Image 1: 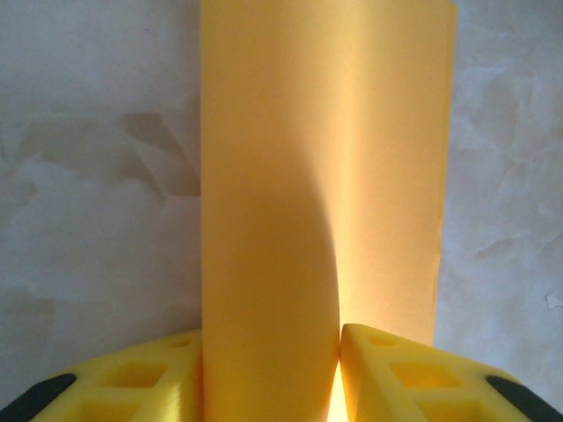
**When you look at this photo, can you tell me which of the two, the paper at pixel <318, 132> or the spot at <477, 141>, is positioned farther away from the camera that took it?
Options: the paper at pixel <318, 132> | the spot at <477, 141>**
the spot at <477, 141>

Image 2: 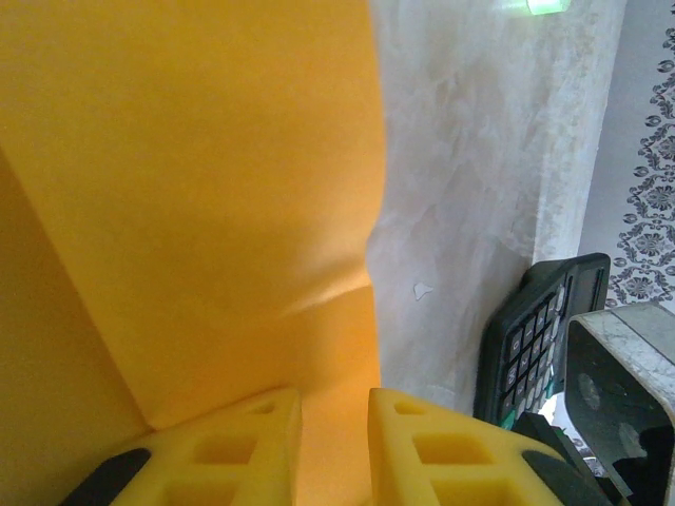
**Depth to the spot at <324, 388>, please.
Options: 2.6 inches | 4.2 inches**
4.2 inches

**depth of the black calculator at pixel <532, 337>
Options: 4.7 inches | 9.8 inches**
9.8 inches

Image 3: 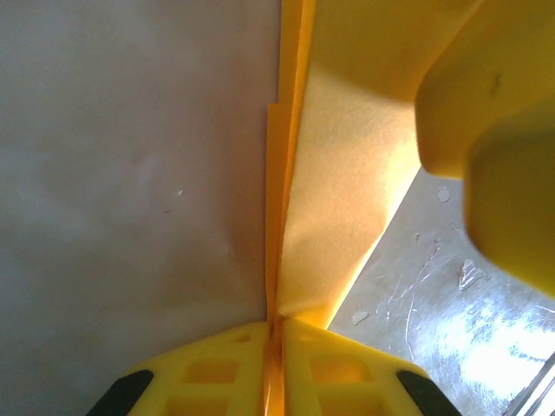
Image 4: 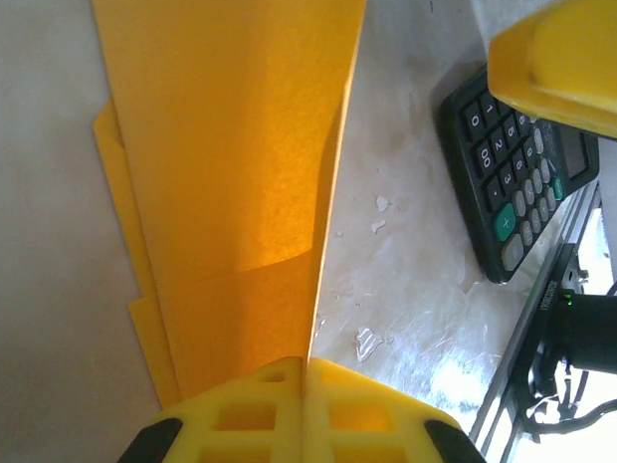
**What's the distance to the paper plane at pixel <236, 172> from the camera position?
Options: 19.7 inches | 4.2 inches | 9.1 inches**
4.2 inches

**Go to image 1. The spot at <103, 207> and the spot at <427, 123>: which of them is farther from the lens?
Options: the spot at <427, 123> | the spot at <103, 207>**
the spot at <427, 123>

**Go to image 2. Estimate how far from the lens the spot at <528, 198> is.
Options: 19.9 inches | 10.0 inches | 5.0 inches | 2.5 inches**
10.0 inches

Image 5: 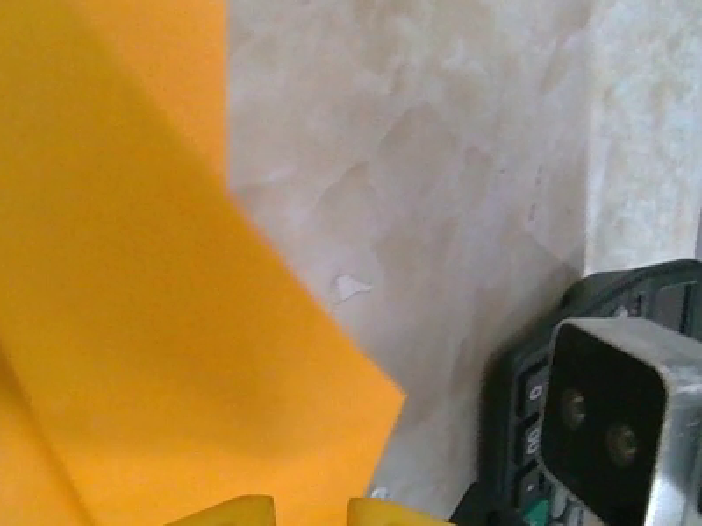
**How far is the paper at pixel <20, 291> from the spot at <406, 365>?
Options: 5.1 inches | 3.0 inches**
5.1 inches

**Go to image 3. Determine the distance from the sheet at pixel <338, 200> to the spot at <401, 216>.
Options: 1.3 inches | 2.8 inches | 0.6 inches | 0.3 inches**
1.3 inches

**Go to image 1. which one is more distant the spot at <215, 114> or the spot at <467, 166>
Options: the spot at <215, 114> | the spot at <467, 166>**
the spot at <467, 166>

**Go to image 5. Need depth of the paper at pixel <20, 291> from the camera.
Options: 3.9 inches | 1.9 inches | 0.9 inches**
3.9 inches

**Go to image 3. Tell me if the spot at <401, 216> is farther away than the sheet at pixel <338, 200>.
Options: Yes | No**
Yes

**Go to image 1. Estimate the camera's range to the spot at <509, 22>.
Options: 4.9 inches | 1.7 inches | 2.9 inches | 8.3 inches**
4.9 inches

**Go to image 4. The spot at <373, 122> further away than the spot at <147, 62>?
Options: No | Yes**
Yes

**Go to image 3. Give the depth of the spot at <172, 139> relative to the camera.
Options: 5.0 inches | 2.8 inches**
2.8 inches

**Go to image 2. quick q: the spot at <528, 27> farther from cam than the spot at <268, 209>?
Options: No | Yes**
Yes

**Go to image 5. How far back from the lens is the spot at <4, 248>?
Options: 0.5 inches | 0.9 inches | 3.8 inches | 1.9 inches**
3.8 inches

